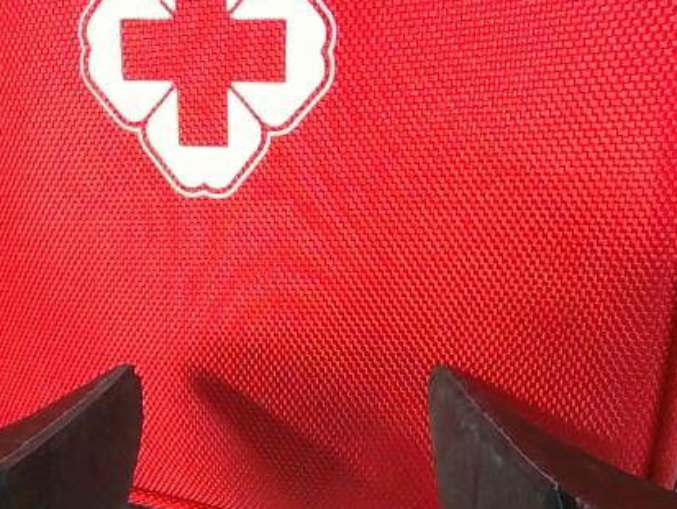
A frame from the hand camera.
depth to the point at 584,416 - 138 millimetres
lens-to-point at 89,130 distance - 160 millimetres
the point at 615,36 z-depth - 130 millimetres
